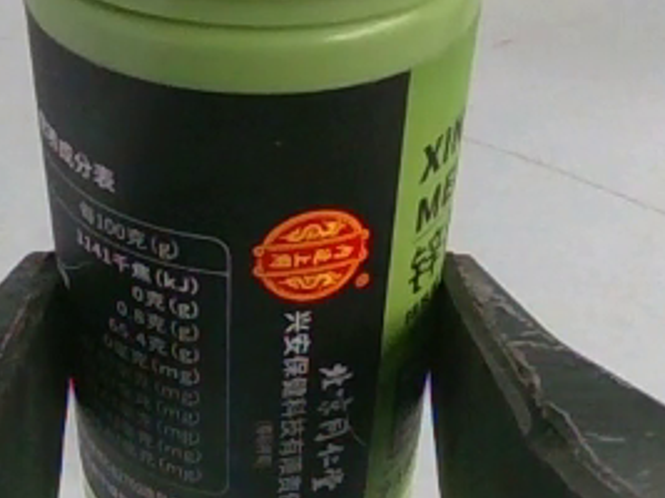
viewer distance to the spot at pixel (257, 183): 4.1 inches.
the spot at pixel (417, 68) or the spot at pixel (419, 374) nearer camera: The spot at pixel (417, 68).
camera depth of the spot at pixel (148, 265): 4.5 inches.
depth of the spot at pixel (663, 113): 14.8 inches.
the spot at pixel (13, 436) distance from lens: 4.2 inches.
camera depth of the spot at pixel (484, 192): 14.5 inches.
